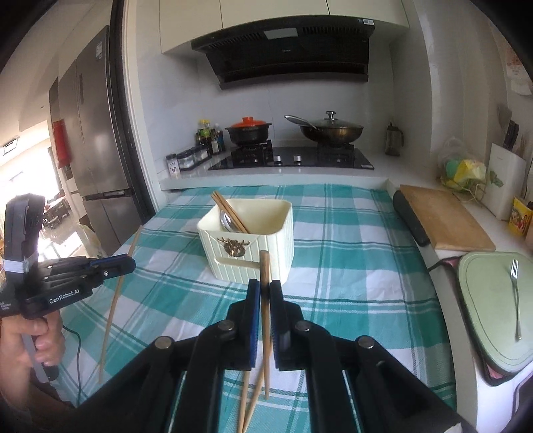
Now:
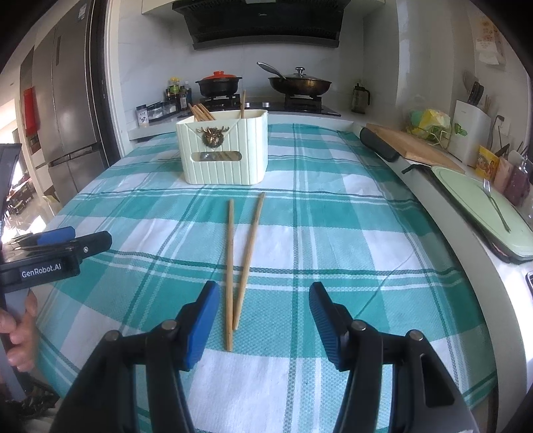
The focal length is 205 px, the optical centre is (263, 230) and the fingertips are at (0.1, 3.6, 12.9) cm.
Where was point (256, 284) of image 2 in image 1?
[265, 401]
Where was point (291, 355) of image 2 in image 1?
out of view
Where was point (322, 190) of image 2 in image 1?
[342, 298]
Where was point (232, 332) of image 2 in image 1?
out of view
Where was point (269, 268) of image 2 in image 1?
[277, 389]
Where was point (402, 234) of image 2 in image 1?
[409, 350]
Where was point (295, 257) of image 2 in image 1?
[300, 381]
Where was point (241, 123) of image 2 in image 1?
[261, 238]
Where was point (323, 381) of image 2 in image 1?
out of view
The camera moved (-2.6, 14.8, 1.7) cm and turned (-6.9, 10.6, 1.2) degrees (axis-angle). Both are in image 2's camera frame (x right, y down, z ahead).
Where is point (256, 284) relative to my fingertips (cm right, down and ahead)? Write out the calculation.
Same point in image 1: (265, 401)
Lens distortion: too large to triangulate
Estimated depth ≈ 21.0 cm
Right of the camera = (x - centre x) * depth / focal length = (256 - 263) * 21.0 / 205 = -0.7 cm
Down from the camera = (y - centre y) * depth / focal length = (284 - 230) * 21.0 / 205 = 5.5 cm
From the fingertips = (right, down, depth) - fingertips = (-0.7, 5.5, 21.0) - (0.1, 3.6, 12.9) = (-0.8, 1.9, 8.1) cm
Between the fingers? no
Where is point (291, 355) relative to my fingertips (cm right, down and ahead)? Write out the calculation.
Same point in image 1: out of view, so can't triangulate
Estimated depth ≈ 15.0 cm
Right of the camera ≈ 2.4 cm
Down from the camera ≈ 10.6 cm
From the fingertips = (right, down, depth) - fingertips = (2.4, 10.6, 15.0) - (0.1, 3.6, 12.9) = (2.3, 7.0, 2.1) cm
Between the fingers? no
